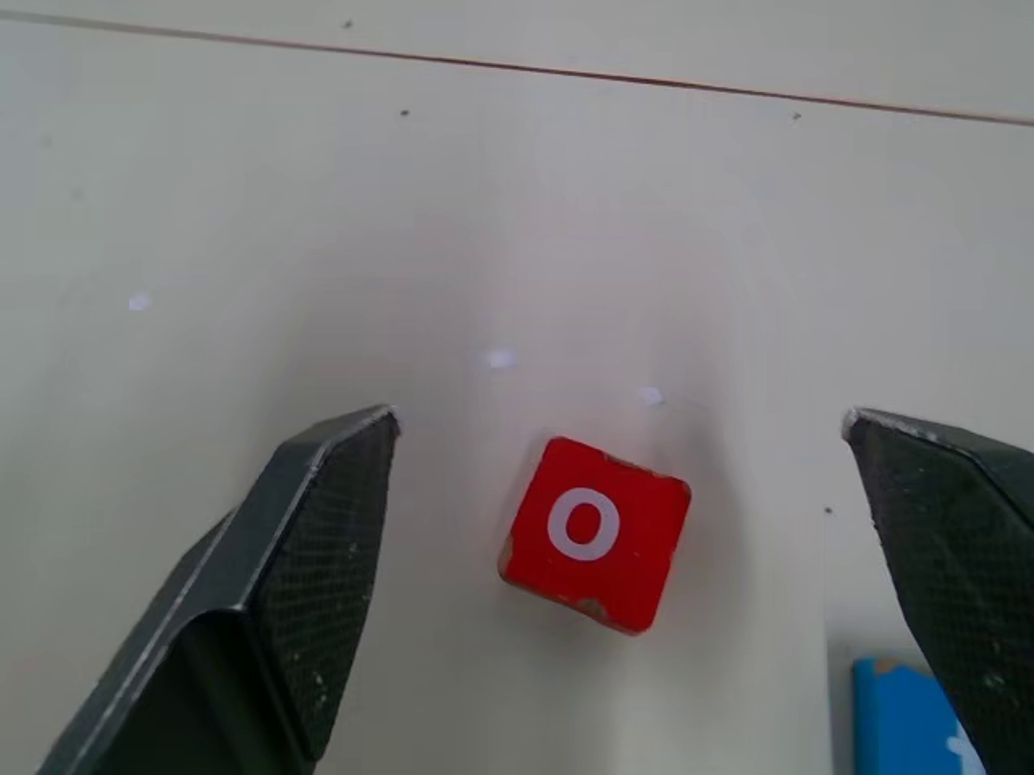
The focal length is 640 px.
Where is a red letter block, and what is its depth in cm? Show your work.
Location: (598, 525)
Edges: (521, 507), (669, 562)
Span in the image = √((669 - 521)² + (562 - 507)²) = 158 px
Actual span ≈ 2.9 cm
Depth = focal length × actual span / span in the image = 640 × 2.9 / 158 = 11.7 cm
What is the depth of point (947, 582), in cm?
7.5
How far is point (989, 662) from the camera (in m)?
0.068
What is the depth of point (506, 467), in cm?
12.6
